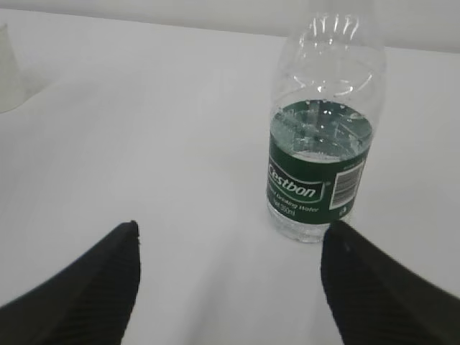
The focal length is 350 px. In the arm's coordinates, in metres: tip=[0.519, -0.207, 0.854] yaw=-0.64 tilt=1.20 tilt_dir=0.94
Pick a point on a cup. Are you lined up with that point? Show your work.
Cup: at (9, 72)
Spot straight below the gripper: (230, 337)
Offset right in the image ≈ -0.230 m
Offset up in the image ≈ 0.270 m
Image right, in the arm's axes = (cos(yaw), sin(yaw)) = (cos(-0.64), sin(-0.64)) = (0.802, -0.597)
Image up, in the arm's axes = (-sin(yaw), cos(yaw)) = (0.597, 0.802)
Move = offset right * image right + offset up * image up = -0.230 * (0.802, -0.597) + 0.270 * (0.597, 0.802) = (-0.023, 0.354) m
Goal = tip + move = (0.519, -0.207) + (-0.023, 0.354) = (0.496, 0.147) m
Length of the move = sqrt((-0.023)^2 + 0.354^2) = 0.355 m
Lined up (within 0.02 m)? 0.355 >= 0.02, so no
